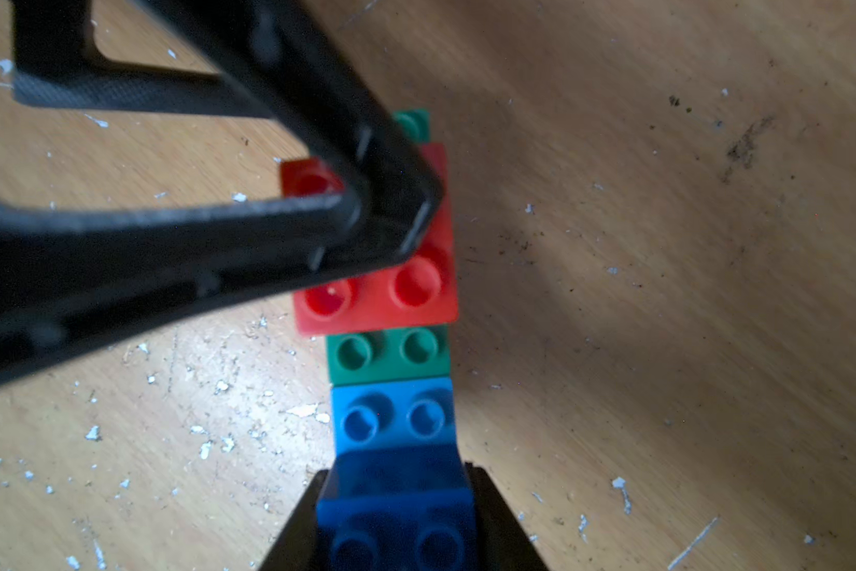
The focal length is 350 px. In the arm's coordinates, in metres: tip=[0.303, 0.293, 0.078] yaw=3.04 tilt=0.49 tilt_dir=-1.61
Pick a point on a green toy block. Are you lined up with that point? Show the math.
Green toy block: pixel (403, 353)
Where the gripper would land: (390, 489)
Offset right in the picture ≈ 0.003 m
Offset up in the picture ≈ 0.037 m
Picture right, in the arm's axes = (cos(yaw), sin(yaw)) = (cos(3.04), sin(3.04)) = (-0.995, 0.101)
Picture up, in the arm's axes = (-sin(yaw), cos(yaw)) = (-0.101, -0.995)
Move = offset right × picture right + offset up × picture up = 0.003 × (-0.995, 0.101) + 0.037 × (-0.101, -0.995) = (-0.007, -0.037) m
Goal = tip + move = (0.303, 0.293) + (-0.007, -0.037) = (0.296, 0.256) m
Distance to move = √((-0.007)² + (-0.037)²) = 0.038 m
Lined up (within 0.02 m)? 0.038 ≥ 0.02, so no
